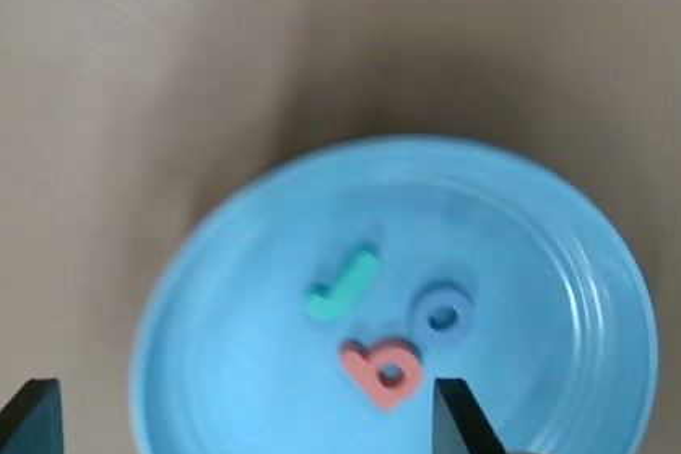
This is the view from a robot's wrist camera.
[request] How should the jaws travel relative to themselves to get to the blue plate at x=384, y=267? Roughly is fine.
[reply] 5cm to the right, then 1cm up, then 8cm forward
